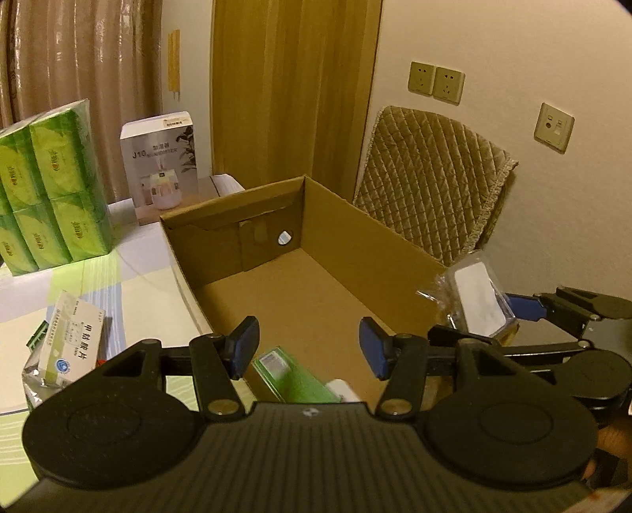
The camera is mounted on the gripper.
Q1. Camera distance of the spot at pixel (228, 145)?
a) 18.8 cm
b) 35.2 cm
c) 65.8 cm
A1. c) 65.8 cm

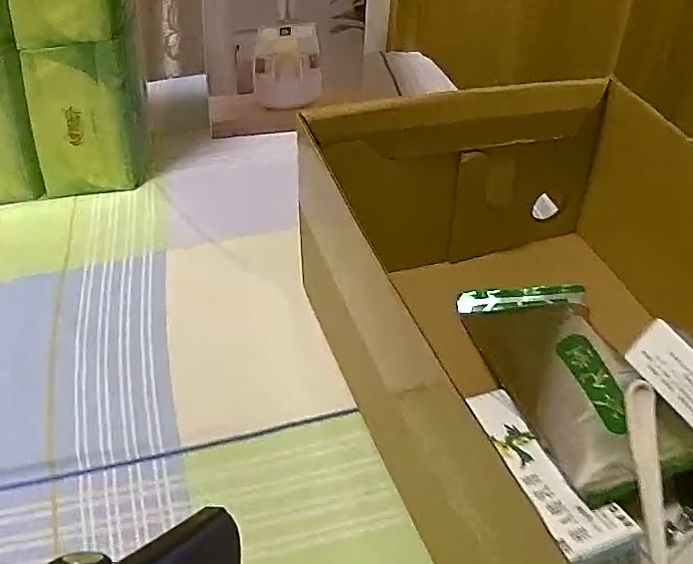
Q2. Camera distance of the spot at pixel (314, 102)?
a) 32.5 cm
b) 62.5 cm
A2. b) 62.5 cm

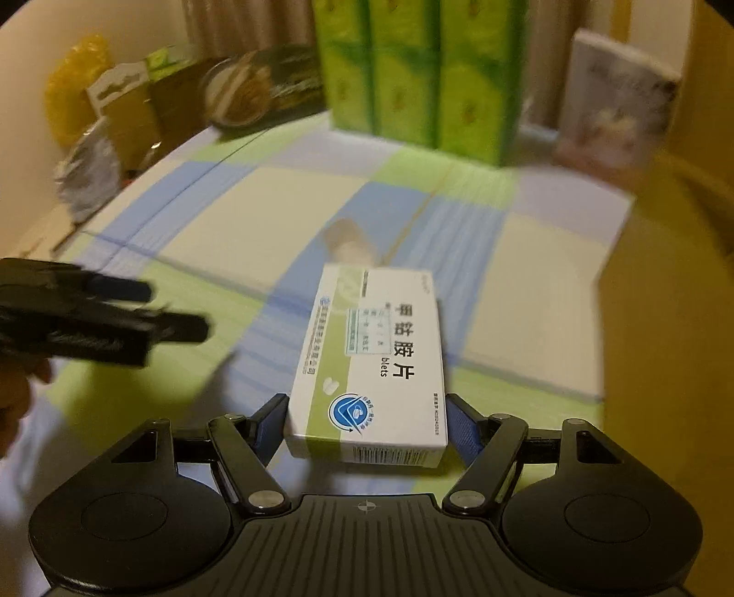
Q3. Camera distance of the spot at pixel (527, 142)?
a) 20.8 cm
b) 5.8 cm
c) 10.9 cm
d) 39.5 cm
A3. d) 39.5 cm

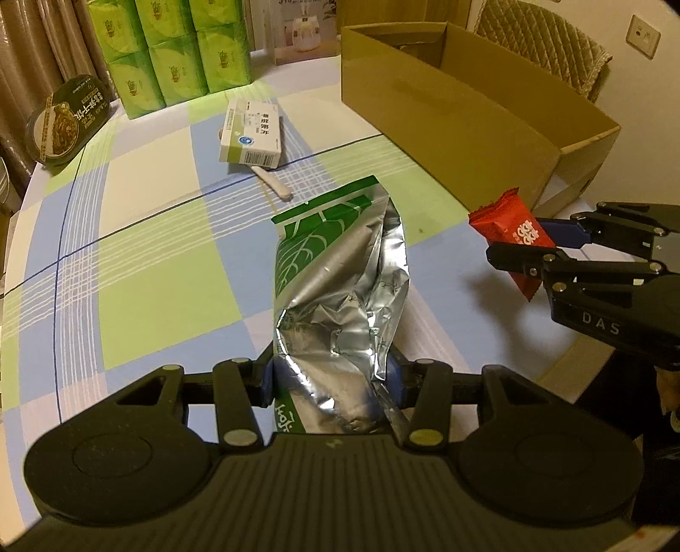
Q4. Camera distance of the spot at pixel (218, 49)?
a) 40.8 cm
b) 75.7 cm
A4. a) 40.8 cm

